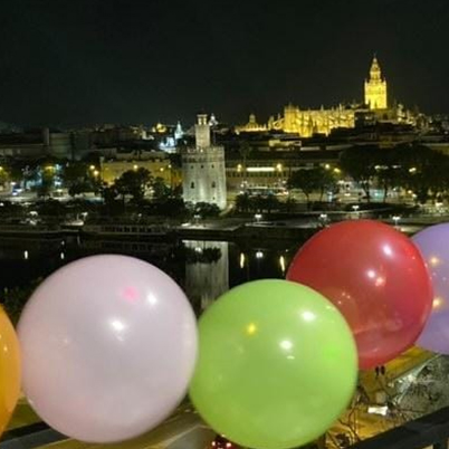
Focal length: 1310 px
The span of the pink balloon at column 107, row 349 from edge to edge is 0.27 metres.
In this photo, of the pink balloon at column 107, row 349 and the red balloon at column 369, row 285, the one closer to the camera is the pink balloon.
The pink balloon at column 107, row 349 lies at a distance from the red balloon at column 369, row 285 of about 0.55 metres.
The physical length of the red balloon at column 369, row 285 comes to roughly 0.26 metres.
